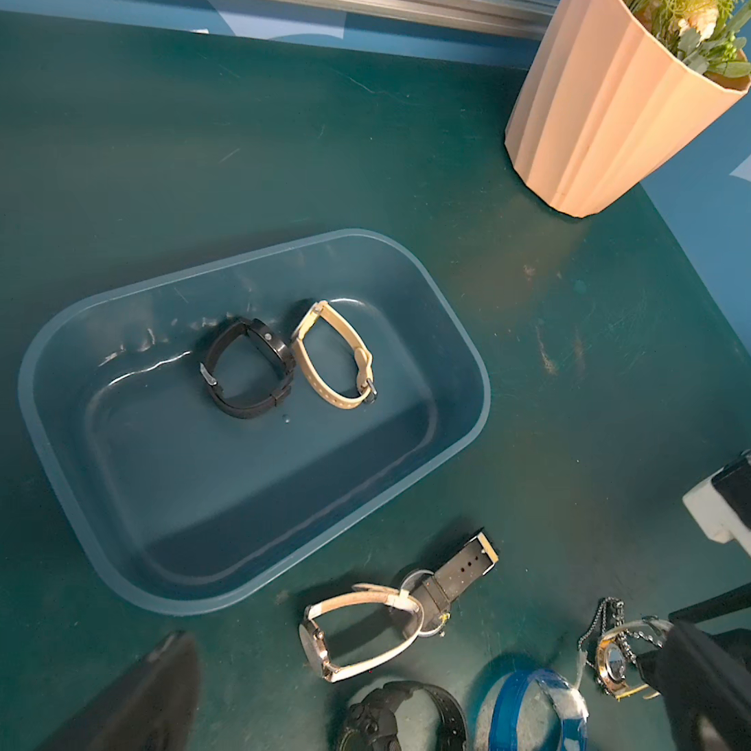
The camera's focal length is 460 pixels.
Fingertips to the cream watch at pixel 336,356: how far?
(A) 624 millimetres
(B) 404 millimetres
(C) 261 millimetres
(C)
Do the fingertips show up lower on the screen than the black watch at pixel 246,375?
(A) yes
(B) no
(A)
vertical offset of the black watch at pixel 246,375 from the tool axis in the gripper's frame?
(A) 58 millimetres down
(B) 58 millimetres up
(A)
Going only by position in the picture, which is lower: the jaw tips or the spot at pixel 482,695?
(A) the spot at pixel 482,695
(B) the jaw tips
(A)
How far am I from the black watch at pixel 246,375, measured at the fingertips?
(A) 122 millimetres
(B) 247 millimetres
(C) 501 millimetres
(B)
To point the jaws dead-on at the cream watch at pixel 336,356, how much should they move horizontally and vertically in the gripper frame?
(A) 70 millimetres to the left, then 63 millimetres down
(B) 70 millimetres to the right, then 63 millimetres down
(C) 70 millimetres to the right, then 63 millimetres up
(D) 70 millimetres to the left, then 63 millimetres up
(A)
